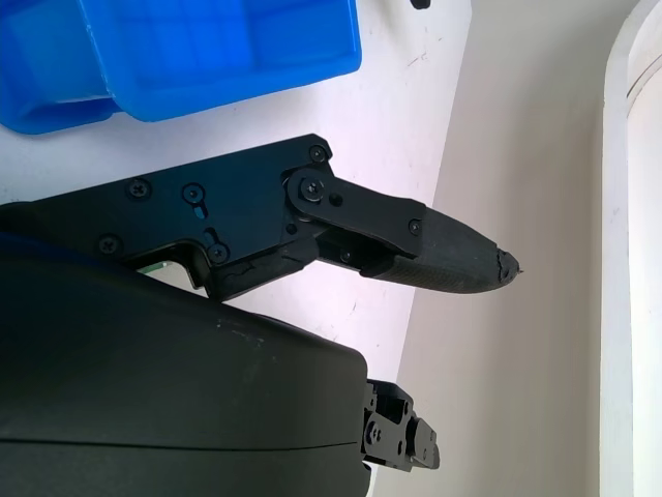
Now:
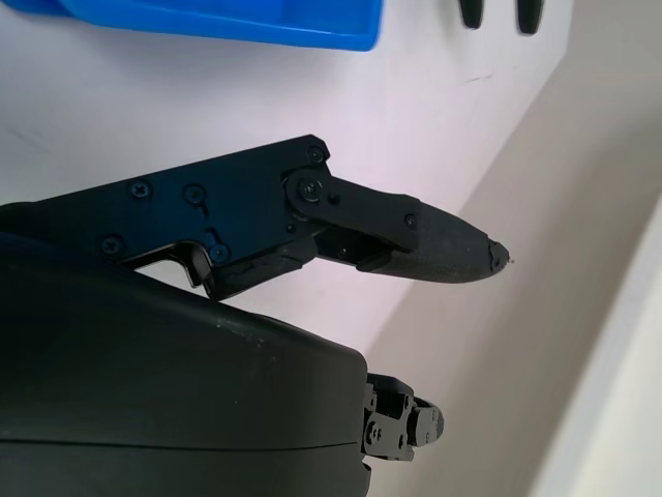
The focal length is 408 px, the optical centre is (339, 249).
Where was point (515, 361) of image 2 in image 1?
[535, 306]
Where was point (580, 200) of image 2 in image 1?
[535, 140]
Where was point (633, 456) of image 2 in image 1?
out of view
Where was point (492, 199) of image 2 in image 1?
[459, 166]
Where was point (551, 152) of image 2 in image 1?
[494, 106]
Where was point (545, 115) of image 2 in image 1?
[476, 74]
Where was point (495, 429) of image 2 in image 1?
[541, 375]
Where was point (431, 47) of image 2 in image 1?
[374, 43]
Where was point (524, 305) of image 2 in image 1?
[523, 253]
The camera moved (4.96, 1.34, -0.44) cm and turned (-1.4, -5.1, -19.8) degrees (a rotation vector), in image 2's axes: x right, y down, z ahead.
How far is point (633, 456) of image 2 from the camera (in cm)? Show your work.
In image 1: out of view, so can't triangulate
Estimated depth: about 58.3 cm
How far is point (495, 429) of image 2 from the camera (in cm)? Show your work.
In image 1: (541, 375)
Lens distortion: small
Without the rotation = (541, 375) rotated by (1.4, 5.1, 19.8) degrees = (529, 439)
Parallax in x = 529 - 495 = 34 px
Pixels from centre = 529 - 339 = 190 px
Depth = (focal length * move right - pixels from centre * move ahead) / parallax = (408 * 4.96 - 190 * (-0.44)) / 34 = (2023.68 - (-83.6)) / 34 = 2107.28 / 34 = 62.0 cm
